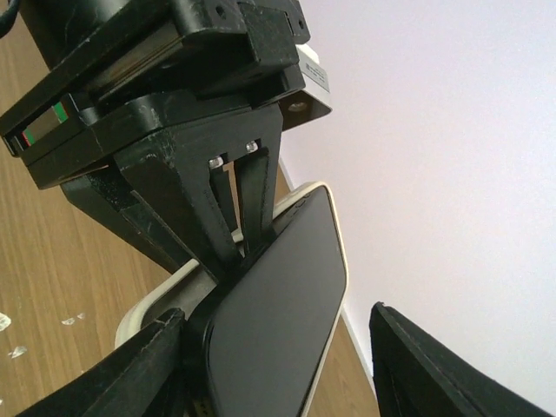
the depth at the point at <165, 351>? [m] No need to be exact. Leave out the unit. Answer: 0.08
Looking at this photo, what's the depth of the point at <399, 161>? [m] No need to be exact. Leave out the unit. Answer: 0.51
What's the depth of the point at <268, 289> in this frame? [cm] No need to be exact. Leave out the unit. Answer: 12
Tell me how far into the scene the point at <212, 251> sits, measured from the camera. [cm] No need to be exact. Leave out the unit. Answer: 11
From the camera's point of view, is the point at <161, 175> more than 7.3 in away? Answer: No
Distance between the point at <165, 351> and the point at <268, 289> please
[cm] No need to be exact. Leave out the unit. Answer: 4
